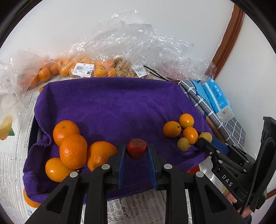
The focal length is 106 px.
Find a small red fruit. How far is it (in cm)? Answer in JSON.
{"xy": [137, 150], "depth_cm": 11.0}
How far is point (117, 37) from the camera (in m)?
0.254
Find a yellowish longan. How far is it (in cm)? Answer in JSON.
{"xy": [183, 144], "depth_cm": 17.3}
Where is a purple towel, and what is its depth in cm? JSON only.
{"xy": [112, 107], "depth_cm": 20.4}
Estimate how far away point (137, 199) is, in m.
0.119
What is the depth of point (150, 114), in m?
0.216
